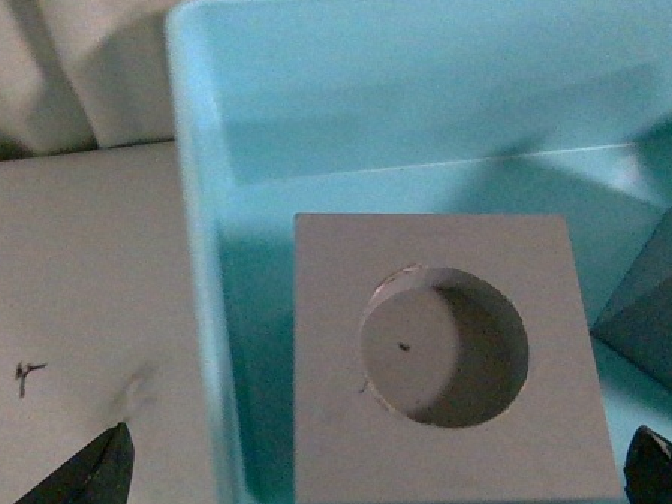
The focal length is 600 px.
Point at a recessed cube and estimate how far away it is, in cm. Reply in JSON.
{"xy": [448, 382], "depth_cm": 18.0}
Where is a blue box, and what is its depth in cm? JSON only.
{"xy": [579, 96], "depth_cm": 27.9}
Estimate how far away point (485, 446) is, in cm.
16.6
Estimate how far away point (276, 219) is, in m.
0.285
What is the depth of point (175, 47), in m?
0.191
